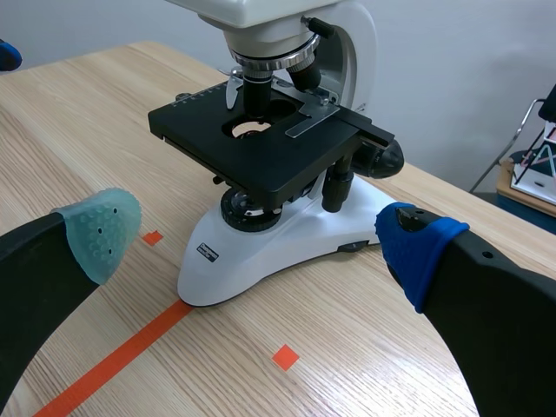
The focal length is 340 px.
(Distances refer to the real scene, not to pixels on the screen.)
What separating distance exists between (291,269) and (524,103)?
1.363 meters

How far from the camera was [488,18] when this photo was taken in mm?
1114

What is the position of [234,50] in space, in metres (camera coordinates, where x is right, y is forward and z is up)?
(-0.034, 0.235, 0.108)

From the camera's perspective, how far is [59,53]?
1063 millimetres

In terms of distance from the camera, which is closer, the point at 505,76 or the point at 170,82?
the point at 170,82

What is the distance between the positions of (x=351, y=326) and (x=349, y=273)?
0.069 metres

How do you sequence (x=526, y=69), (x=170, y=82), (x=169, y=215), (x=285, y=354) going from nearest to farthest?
(x=285, y=354)
(x=169, y=215)
(x=170, y=82)
(x=526, y=69)

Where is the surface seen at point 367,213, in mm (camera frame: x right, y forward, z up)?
(102, 411, -8)

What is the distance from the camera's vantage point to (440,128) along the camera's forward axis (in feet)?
4.511

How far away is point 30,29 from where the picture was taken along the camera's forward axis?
1007 mm

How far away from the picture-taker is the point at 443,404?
317mm

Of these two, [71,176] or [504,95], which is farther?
[504,95]

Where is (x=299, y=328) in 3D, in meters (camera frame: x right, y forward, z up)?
(0.016, 0.357, -0.129)

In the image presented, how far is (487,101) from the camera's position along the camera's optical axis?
1297 millimetres

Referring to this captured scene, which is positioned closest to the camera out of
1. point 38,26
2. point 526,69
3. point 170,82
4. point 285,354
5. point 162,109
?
point 162,109

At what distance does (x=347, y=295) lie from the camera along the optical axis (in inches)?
15.42

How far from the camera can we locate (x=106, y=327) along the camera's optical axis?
33.8cm

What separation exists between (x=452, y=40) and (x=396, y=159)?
3.499ft

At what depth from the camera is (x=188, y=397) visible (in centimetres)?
30.1

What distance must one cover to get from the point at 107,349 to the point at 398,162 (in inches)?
13.42

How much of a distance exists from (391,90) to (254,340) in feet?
3.882

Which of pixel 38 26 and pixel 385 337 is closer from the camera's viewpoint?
pixel 385 337

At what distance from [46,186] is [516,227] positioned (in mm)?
681
